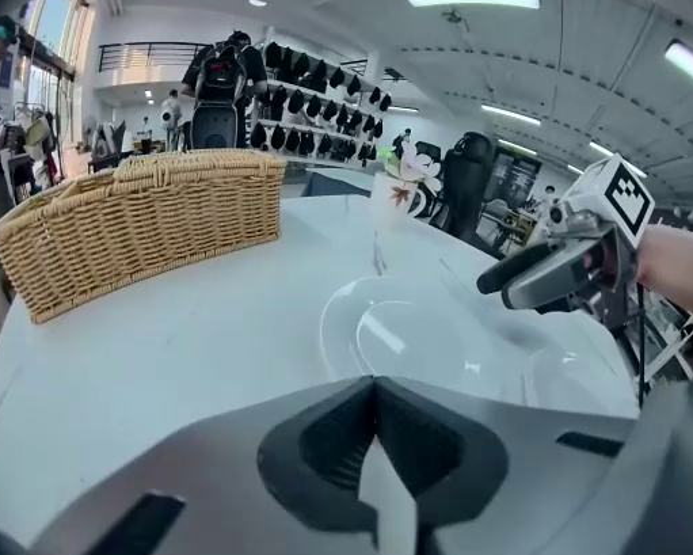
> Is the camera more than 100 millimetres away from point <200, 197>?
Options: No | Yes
Yes
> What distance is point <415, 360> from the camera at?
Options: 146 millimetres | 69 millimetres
146 millimetres
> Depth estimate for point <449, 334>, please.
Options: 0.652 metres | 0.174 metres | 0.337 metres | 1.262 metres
0.174 metres
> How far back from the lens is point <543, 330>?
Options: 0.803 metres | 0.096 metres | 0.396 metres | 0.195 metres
0.195 metres
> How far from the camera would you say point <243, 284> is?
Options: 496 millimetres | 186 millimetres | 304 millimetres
186 millimetres
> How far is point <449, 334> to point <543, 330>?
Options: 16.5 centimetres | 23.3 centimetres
16.5 centimetres
